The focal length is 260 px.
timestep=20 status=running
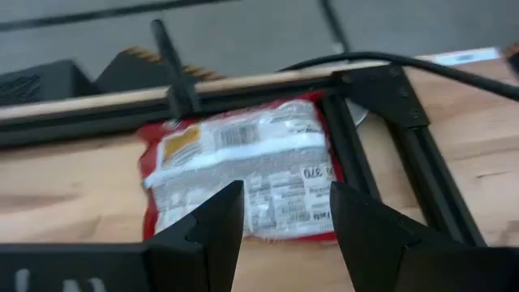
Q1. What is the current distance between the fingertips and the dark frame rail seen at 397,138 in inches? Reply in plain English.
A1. I estimate 5.4 in.

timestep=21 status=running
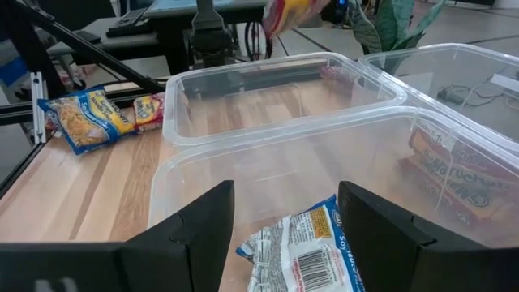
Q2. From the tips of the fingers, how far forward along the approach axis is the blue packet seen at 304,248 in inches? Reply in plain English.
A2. 3.3 in in the pointing direction.

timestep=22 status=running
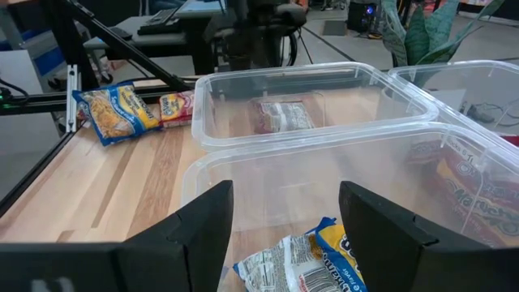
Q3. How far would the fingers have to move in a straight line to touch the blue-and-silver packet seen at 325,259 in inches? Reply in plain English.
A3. The gap is 5.9 in.

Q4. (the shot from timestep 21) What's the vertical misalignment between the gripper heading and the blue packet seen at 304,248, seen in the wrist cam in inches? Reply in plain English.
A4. Roughly 4.0 in down.

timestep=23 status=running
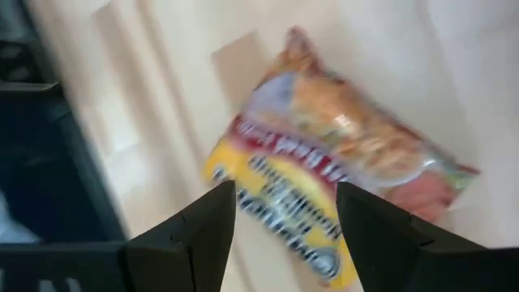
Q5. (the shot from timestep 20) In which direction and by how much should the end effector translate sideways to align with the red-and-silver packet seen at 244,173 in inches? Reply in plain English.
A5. Roughly 0.8 in left.

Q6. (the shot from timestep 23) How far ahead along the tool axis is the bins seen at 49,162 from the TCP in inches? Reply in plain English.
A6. 5.1 in or so.

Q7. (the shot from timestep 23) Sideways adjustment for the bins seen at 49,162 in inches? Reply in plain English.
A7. Roughly 8.3 in left.

